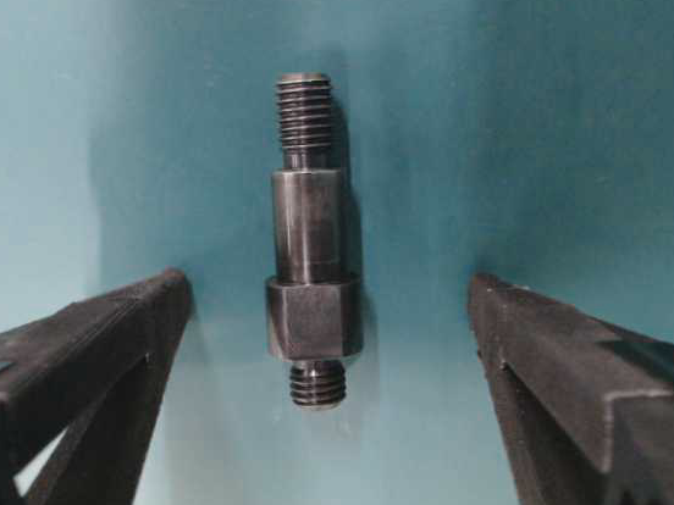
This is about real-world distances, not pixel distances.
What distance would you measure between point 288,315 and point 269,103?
1.53 inches

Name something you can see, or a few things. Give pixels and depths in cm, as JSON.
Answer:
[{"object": "shaft", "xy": [310, 239], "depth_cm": 14.2}]

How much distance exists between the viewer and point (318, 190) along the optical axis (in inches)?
5.53

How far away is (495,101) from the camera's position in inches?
5.78

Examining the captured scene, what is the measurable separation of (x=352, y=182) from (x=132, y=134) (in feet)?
0.137

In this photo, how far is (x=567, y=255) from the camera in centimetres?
15.5

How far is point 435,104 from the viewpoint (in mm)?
147

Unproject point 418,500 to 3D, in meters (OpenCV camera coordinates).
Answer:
(0.017, 0.053, 0.168)

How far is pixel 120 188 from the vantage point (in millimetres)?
150

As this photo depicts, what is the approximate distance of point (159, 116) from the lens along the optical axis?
0.481 ft

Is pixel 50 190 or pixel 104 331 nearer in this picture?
pixel 104 331

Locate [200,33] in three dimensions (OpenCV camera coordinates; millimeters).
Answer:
(-24, -39, 143)

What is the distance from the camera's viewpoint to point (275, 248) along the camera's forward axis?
0.148m

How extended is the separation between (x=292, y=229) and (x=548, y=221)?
50 millimetres

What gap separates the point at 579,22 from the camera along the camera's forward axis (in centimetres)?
14.3

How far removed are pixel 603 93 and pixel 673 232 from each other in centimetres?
3.1

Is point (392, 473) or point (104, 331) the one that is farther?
point (392, 473)

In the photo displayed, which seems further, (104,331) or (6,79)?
(6,79)
